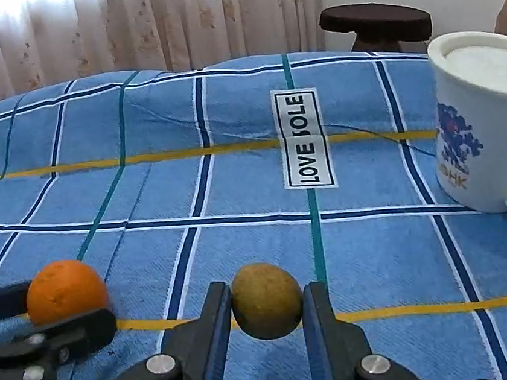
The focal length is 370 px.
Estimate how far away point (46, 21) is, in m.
0.993
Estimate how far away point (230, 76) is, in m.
0.305
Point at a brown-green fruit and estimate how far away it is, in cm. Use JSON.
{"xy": [266, 308], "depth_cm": 12.2}
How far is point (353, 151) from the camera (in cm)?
27.5
